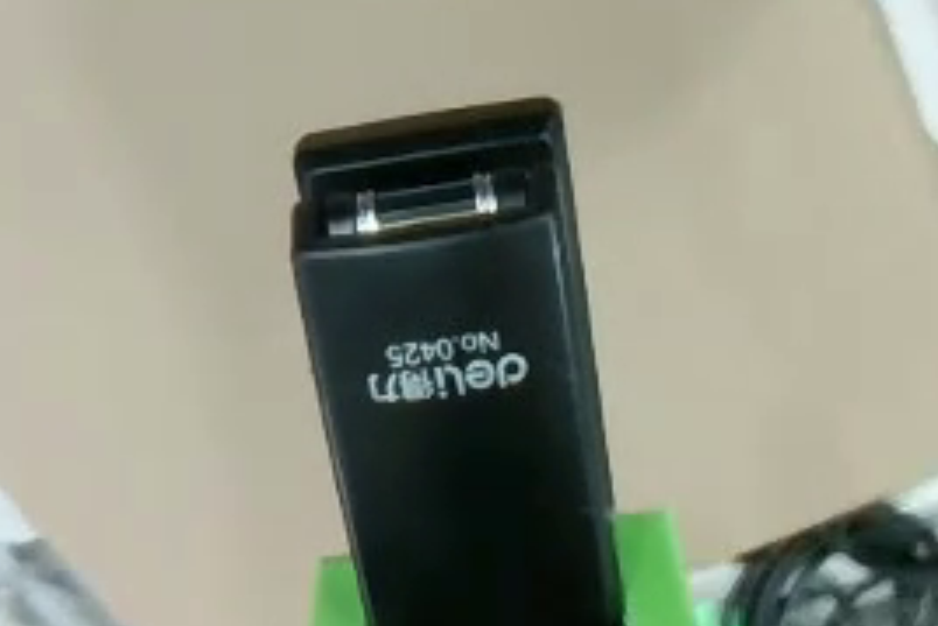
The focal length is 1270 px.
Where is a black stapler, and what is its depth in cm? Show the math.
Position in the image: (463, 550)
Edges: (357, 583), (621, 547)
Apparent span = sqrt((621 - 357)^2 + (583 - 547)^2) = 266 px
True span ≈ 2.8 cm
Distance = focal length * true span / apparent span = 1270 * 2.8 / 266 = 13.4 cm
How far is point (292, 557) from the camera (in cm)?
51.8
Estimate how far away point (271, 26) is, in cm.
42.1
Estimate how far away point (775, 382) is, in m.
0.50
